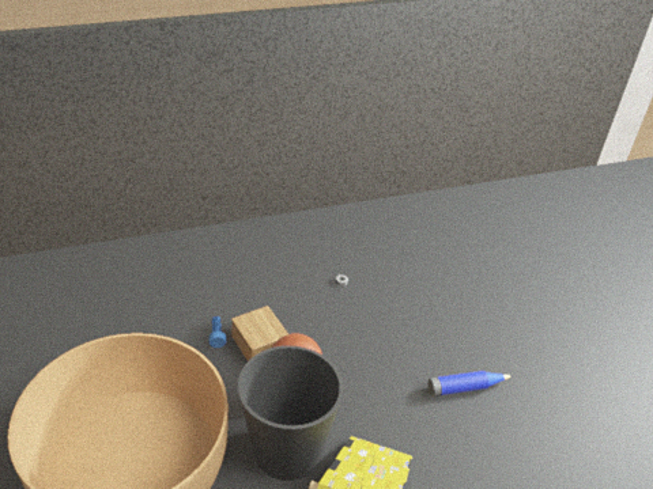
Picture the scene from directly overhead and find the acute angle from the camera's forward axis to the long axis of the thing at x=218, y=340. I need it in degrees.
13
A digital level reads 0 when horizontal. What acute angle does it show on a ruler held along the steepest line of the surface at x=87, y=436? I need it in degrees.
0
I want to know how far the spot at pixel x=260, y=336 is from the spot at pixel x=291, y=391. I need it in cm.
9.3
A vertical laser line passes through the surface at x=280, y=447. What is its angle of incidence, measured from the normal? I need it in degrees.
82
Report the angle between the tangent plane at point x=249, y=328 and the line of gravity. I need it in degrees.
89
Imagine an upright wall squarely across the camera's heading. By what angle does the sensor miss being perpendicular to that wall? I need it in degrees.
52
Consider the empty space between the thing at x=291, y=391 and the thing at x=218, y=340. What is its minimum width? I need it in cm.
11.2
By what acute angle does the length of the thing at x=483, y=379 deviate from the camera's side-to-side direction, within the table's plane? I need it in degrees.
14
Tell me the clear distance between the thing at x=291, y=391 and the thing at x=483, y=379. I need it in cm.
12.7
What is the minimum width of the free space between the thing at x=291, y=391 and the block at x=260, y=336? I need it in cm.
7.1
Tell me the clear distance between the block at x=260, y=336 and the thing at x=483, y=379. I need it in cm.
14.9
